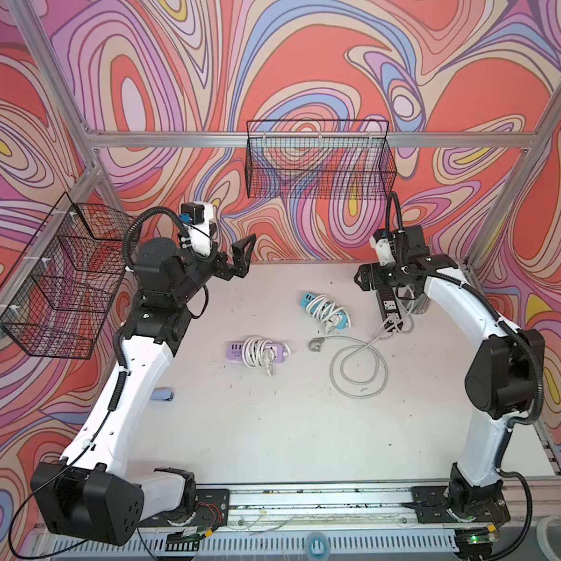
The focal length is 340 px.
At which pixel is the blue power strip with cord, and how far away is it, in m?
(334, 317), 0.996 m
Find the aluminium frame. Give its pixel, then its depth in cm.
(530, 140), 91.0 cm
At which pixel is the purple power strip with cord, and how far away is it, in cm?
(255, 351), 92.5 cm
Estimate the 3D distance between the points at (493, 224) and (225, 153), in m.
0.874
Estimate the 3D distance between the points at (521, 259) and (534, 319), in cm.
17.6
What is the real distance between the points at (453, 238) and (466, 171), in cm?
25.7
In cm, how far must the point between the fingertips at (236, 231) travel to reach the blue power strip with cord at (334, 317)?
43.2
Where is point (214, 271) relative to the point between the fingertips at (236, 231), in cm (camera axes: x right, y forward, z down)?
-3.0, -6.2, 8.5
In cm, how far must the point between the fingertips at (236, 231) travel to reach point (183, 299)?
18.9
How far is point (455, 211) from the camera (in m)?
1.116
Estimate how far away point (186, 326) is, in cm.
55.7
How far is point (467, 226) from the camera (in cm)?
116.1
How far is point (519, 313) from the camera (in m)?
1.014
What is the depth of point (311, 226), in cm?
115.4
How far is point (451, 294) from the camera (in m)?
0.605
